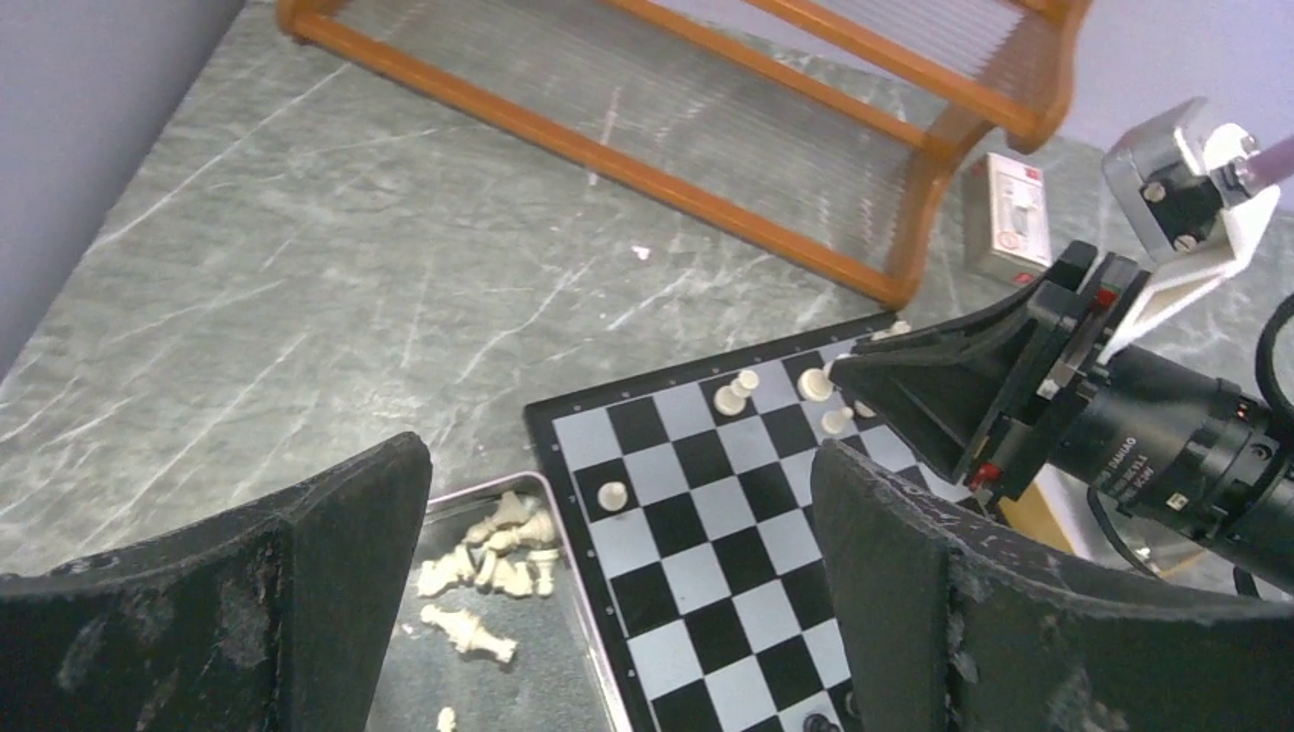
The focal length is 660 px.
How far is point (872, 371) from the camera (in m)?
0.313
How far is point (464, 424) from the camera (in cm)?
39.2
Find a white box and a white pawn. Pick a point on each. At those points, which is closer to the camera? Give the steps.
White box: at (1009, 237), depth ≈ 52.2 cm
White pawn: at (501, 575), depth ≈ 34.8 cm
Compare the depths: 34.8 < 52.2
Closer to the camera: white pawn
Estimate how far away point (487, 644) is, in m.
0.336
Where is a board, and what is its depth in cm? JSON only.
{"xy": [698, 563], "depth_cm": 37.4}
